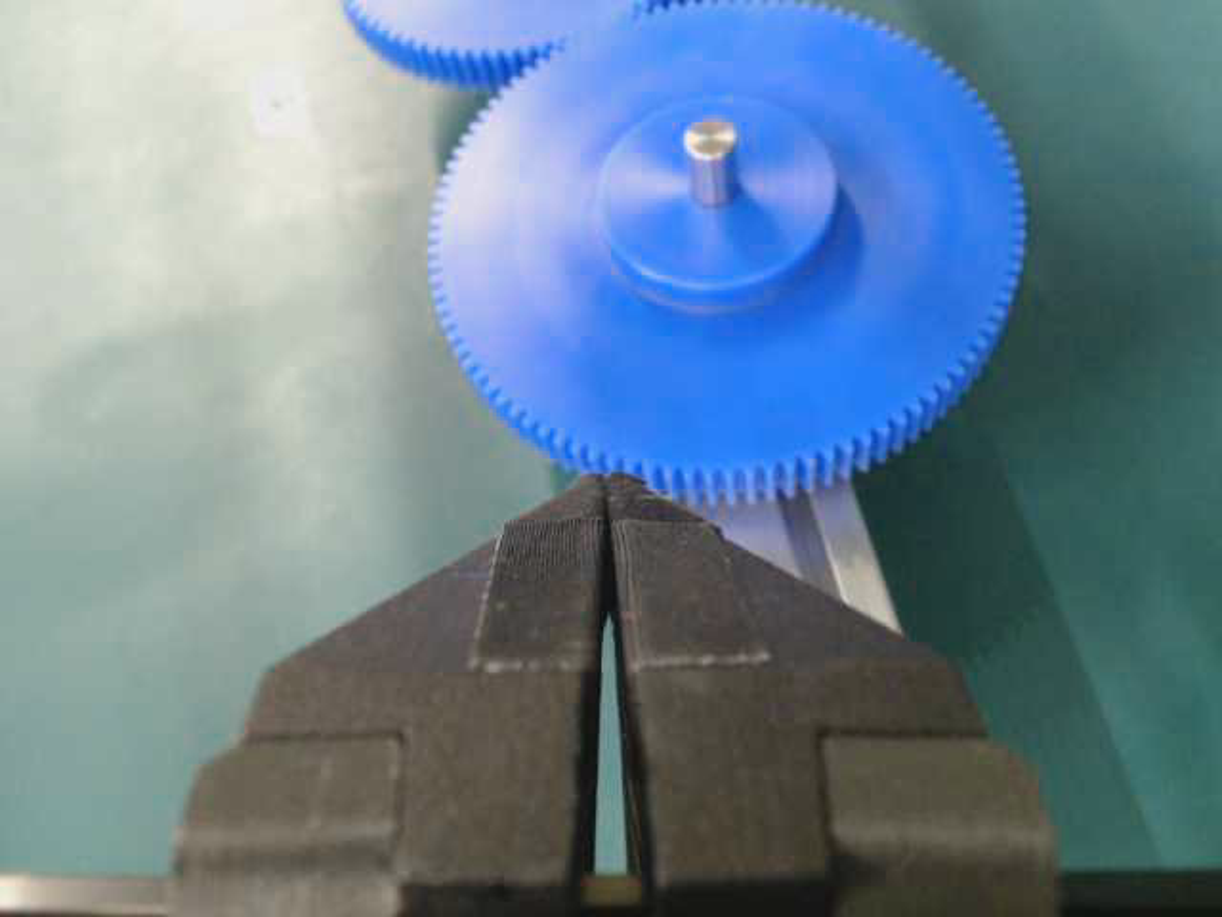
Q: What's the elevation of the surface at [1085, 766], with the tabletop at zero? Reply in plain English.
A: The surface at [1085, 766] is 0.0 cm above the tabletop.
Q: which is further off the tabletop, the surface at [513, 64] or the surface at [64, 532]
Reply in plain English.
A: The one that's higher is the surface at [513, 64].
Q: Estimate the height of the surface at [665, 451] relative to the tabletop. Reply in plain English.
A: Relative to the tabletop, the height of the surface at [665, 451] is 5.0 cm.
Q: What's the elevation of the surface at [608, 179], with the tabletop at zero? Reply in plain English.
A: The surface at [608, 179] is 6.2 cm above the tabletop.
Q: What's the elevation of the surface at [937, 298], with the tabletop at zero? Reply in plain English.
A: The surface at [937, 298] is 5.2 cm above the tabletop.
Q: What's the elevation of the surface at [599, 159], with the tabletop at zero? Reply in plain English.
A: Relative to the tabletop, the height of the surface at [599, 159] is 5.4 cm.
